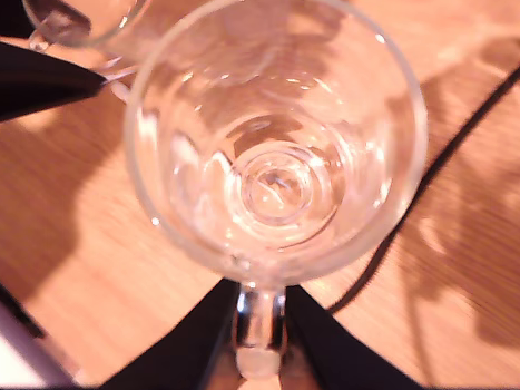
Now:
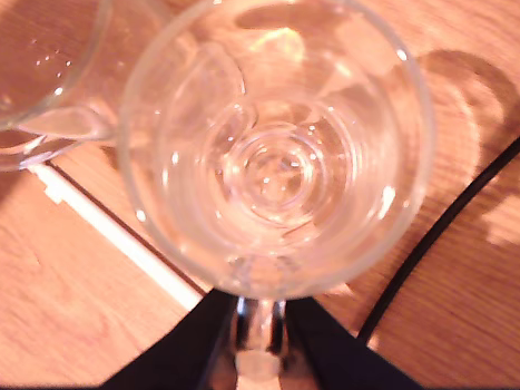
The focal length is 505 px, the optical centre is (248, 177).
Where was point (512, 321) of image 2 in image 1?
out of view
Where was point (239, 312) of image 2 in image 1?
moved
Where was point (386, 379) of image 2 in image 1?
on the gripper
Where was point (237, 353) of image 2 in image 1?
moved
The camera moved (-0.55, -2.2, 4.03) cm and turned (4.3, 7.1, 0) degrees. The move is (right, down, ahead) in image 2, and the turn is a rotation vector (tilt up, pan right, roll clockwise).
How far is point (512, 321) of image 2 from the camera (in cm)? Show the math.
Match in image 1: out of view, so can't triangulate
Depth ≈ 18.5 cm
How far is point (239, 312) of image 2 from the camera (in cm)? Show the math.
Match in image 1: it moved, so can't triangulate
Depth ≈ 11.1 cm
